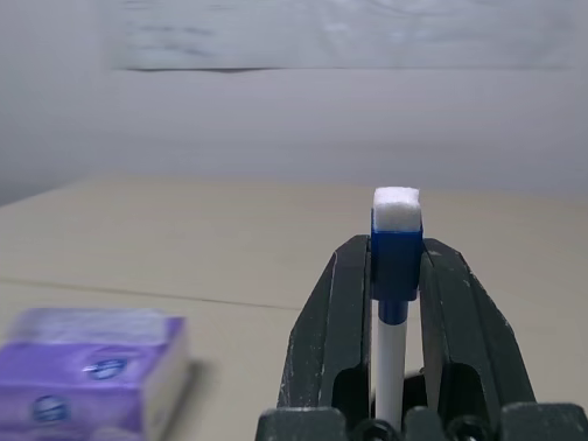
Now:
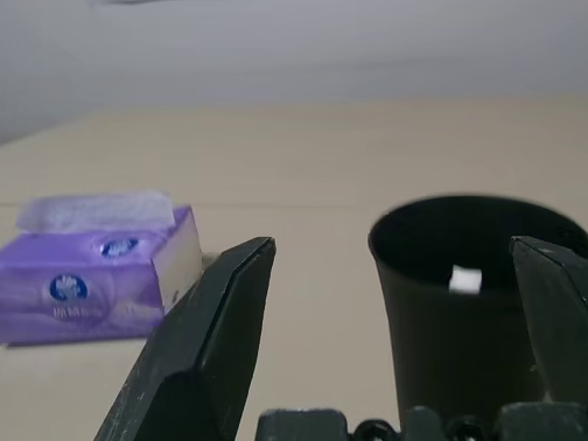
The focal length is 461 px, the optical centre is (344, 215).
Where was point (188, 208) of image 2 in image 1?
[180, 320]
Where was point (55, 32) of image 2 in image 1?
[73, 91]
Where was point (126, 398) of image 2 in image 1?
on the gripper
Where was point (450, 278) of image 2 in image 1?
out of view
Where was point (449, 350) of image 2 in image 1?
out of view
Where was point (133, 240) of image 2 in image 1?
[122, 361]
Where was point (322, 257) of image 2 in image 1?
hidden
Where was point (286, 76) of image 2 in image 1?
[291, 149]
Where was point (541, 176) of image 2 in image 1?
[533, 289]
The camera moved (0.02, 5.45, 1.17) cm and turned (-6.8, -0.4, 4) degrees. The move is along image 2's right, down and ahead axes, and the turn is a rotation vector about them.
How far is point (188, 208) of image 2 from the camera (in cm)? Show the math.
In image 1: (180, 320)
Lens distortion: small
With the camera's turn undone = (180, 320) rotated by (6.8, 0.4, -4) degrees = (193, 274)
Disparity in y = 274 - 208 = 66 px
Pixels from centre = 274 - 215 = 59 px
Depth = (focal length × move down - pixels from centre × move ahead) / disparity = (461 × 5.45 - 59 × 1.17) / 66 = (2512.45 - 69.03) / 66 = 2443.42 / 66 = 37.0 cm
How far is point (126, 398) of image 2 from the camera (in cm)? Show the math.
In image 1: it moves with the camera, so can't triangulate
Depth by eye ≈ 7.1 cm
